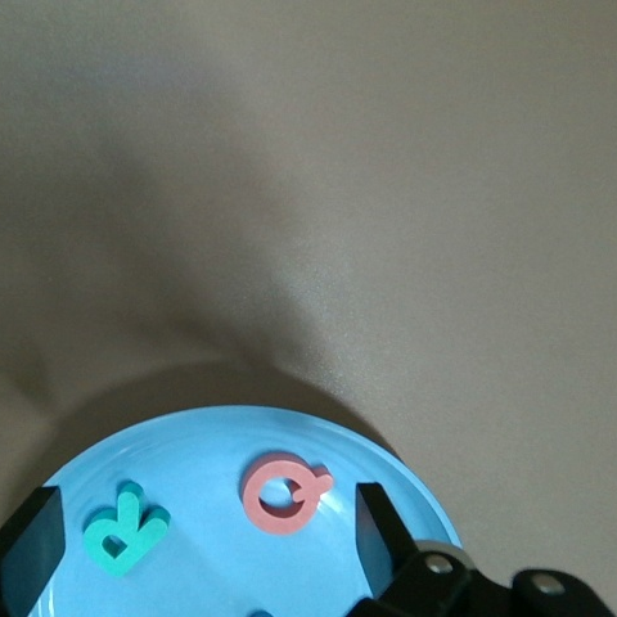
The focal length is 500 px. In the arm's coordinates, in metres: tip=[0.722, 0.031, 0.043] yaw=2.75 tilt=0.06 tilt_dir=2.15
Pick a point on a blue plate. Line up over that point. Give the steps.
Blue plate: pixel (215, 450)
Where the gripper would land: (211, 445)
Offset right in the image ≈ 0.002 m
Offset up in the image ≈ -0.004 m
Image right, in the arm's axes = (cos(yaw), sin(yaw)) = (cos(2.75), sin(2.75)) = (-0.924, 0.382)
Image up, in the arm's axes = (-sin(yaw), cos(yaw)) = (-0.382, -0.924)
Move = offset right * image right + offset up * image up = 0.002 * (-0.924, 0.382) + (-0.004) * (-0.382, -0.924) = (0.000, 0.004) m
Target = tip + move = (0.722, 0.031) + (0.000, 0.004) = (0.722, 0.035) m
Distance to move = sqrt(0.000^2 + 0.004^2) = 0.004 m
Already lined up (within 0.02 m)? 0.004 < 0.02, so yes
